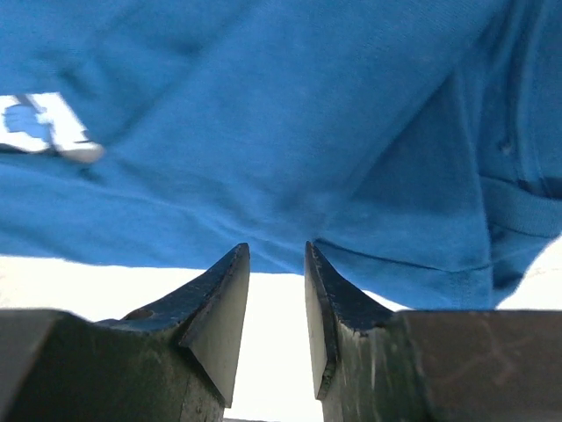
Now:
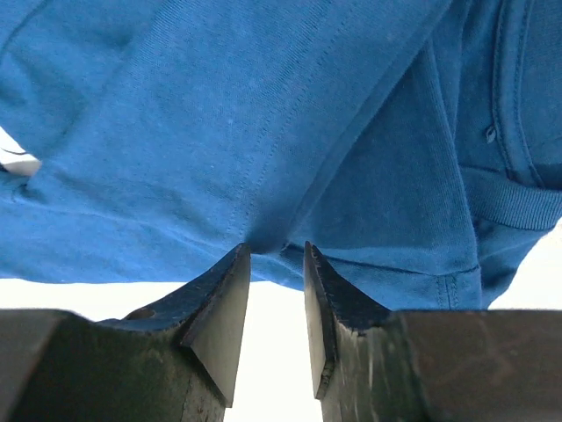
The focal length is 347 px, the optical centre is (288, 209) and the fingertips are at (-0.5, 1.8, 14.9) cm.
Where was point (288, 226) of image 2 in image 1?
[319, 219]
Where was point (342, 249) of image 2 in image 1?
[365, 244]
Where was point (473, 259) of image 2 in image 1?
[486, 258]
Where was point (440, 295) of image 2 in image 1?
[454, 290]
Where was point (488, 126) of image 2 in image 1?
[504, 140]
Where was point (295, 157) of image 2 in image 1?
[332, 158]
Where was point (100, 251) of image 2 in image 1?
[139, 235]
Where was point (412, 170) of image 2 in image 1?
[434, 175]
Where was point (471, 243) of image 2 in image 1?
[485, 243]
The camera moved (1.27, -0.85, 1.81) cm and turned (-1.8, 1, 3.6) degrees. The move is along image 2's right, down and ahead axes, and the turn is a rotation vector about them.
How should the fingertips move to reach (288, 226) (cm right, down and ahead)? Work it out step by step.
In image 1: (319, 219)
Lens distortion: small
Without the rotation = (319, 219) rotated by (1.8, -1, -3.6) degrees = (313, 206)
Shift in x = 313 − 288 = 25 px
Pixels from centre = 313 − 288 = 25 px
Depth = (focal length × move right − pixels from centre × move ahead) / shift = (347 × 1.27 − 25 × 1.81) / 25 = (440.69 − 45.25) / 25 = 395.44 / 25 = 15.8 cm
Right of the camera = (x − centre x) × depth / focal length = (288 − 288) × 15.8 / 347 = 0.0 cm
Down from the camera = (y − centre y) × depth / focal length = (226 − 209) × 15.8 / 347 = 0.8 cm
From the fingertips = (right, down, depth) − fingertips = (0.0, 0.8, 15.8) − (-0.5, 1.8, 14.9) = (0.5, -1.0, 0.9) cm
If I closed now, would that point be between the fingertips? maybe
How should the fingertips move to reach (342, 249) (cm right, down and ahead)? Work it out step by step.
In image 1: (365, 244)
Lens distortion: small
Without the rotation = (365, 244) rotated by (1.8, -1, -3.6) degrees = (360, 228)
Shift in y = 228 − 249 = -21 px
Pixels from centre = 228 − 209 = 19 px
Depth = (focal length × move down − pixels from centre × move ahead) / shift = (347 × (-0.85) − 19 × 1.81) / (-21) = (-294.95 − 34.39) / (-21) = -329.34 / (-21) = 15.7 cm
Right of the camera = (x − centre x) × depth / focal length = (342 − 288) × 15.7 / 347 = 2.4 cm
Down from the camera = (y − centre y) × depth / focal length = (249 − 209) × 15.7 / 347 = 1.8 cm
From the fingertips = (right, down, depth) − fingertips = (2.4, 1.8, 15.7) − (-0.5, 1.8, 14.9) = (2.9, 0.0, 0.8) cm
If I closed now, would that point be between the fingertips? maybe
